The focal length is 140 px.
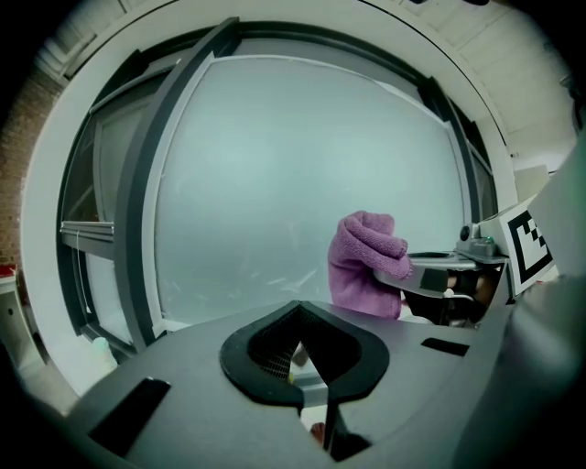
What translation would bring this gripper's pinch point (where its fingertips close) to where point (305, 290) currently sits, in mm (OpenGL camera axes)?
(24, -128, -307)

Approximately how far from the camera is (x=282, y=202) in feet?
1.332

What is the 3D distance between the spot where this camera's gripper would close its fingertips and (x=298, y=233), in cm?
30.7

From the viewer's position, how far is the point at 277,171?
1.323 feet

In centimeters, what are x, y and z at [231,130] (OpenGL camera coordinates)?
(-21.7, 34.9, -38.1)

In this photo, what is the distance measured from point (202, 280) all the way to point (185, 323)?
0.660ft

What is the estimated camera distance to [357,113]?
439 mm

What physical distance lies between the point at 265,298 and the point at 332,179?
43.5cm

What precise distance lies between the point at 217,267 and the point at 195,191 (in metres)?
0.246

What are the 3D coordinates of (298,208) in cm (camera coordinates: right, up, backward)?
(1.1, 7.6, -41.2)

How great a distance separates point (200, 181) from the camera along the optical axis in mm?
372

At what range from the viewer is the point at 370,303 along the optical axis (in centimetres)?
12.8

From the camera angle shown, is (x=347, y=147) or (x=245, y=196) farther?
(x=347, y=147)

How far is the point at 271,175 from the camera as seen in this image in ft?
1.315

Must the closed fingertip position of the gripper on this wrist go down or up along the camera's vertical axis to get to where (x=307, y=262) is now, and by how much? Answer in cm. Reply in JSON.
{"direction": "down", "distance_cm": 3.6}

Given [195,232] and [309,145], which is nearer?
[195,232]

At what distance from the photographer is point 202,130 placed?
1.203 ft

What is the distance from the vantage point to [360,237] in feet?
0.372

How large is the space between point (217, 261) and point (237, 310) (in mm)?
168

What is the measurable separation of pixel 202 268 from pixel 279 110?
0.601 metres

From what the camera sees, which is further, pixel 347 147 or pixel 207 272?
pixel 347 147

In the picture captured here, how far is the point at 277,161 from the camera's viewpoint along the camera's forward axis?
1.322ft

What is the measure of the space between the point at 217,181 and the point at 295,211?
25.9cm

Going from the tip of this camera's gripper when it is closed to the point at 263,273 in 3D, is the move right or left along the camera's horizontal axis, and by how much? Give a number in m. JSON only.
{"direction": "left", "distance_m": 0.104}

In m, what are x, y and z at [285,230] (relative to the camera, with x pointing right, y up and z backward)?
(-0.029, 0.009, -0.407)
